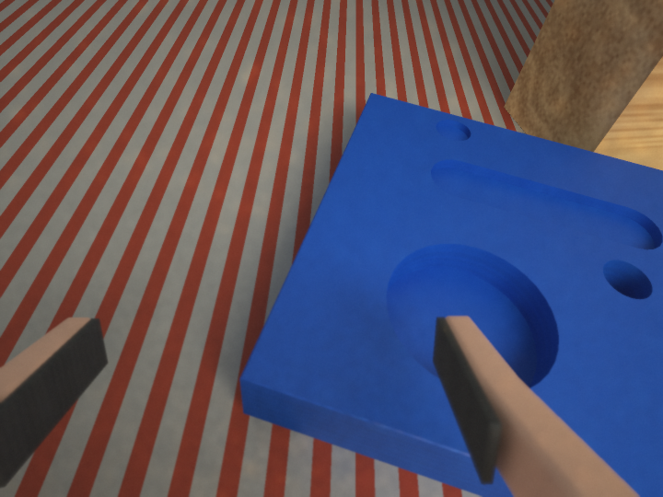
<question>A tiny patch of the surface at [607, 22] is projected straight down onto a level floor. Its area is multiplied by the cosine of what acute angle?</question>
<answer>90 deg</answer>
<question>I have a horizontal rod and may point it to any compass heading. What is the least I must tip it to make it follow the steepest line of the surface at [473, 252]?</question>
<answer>89 deg</answer>
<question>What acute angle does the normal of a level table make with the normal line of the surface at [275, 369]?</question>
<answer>0 deg</answer>
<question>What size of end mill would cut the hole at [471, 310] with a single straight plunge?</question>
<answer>5cm</answer>
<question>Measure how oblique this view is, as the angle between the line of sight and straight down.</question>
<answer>40 deg</answer>
